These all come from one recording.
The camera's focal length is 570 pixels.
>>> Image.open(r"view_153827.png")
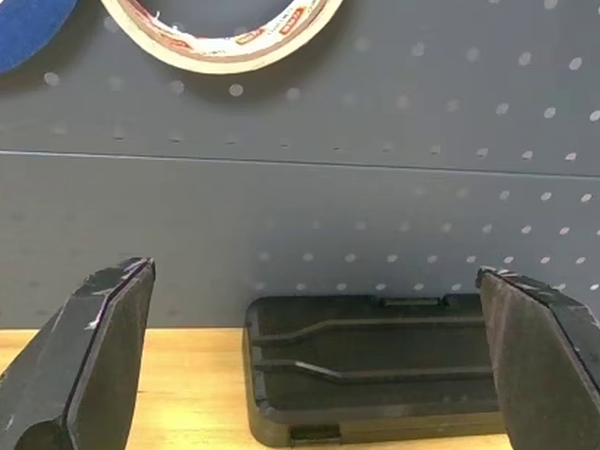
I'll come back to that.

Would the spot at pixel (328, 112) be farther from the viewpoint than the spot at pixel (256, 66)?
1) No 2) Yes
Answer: 2)
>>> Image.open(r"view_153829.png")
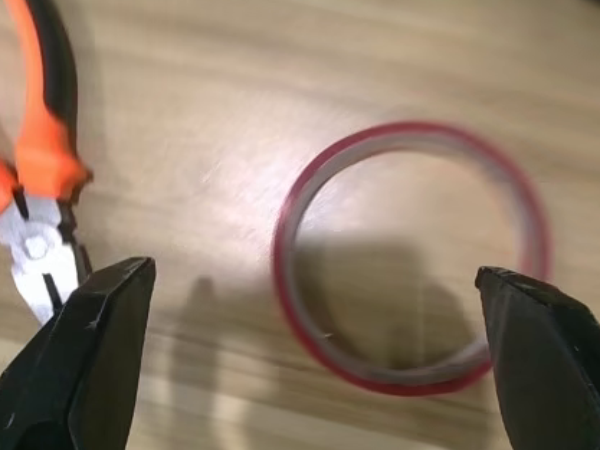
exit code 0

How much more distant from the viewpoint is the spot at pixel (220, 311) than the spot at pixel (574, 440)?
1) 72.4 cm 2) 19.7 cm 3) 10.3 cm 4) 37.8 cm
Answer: 3)
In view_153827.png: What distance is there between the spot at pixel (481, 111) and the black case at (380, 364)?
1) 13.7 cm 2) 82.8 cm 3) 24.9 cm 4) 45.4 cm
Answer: 1)
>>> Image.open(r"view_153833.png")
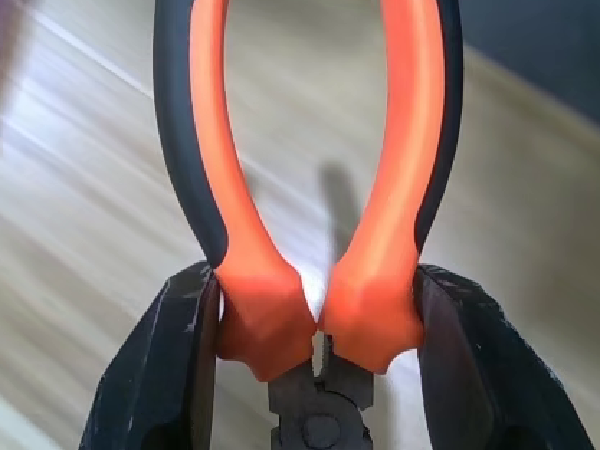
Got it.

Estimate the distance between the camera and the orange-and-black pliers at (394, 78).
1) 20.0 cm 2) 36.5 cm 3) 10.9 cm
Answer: 3)
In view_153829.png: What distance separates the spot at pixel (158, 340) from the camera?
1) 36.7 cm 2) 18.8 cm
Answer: 2)
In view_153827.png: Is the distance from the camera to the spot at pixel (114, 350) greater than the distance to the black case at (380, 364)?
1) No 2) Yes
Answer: 1)
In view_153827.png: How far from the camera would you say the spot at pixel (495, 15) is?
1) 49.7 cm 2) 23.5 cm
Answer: 2)
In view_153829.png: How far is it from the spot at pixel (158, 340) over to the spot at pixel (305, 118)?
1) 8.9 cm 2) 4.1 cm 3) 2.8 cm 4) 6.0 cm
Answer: 1)
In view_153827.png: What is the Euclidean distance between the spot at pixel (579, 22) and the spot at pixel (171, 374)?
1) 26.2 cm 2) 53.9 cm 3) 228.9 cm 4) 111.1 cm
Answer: 1)
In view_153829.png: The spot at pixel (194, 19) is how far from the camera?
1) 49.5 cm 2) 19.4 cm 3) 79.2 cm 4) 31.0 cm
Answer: 2)
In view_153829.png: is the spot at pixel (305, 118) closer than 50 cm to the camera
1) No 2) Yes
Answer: 2)
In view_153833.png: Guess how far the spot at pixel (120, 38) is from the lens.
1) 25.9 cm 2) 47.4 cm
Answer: 1)
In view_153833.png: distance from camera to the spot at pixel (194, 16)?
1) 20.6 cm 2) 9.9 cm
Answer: 2)
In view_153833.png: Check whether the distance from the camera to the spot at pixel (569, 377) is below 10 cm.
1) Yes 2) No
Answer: 2)
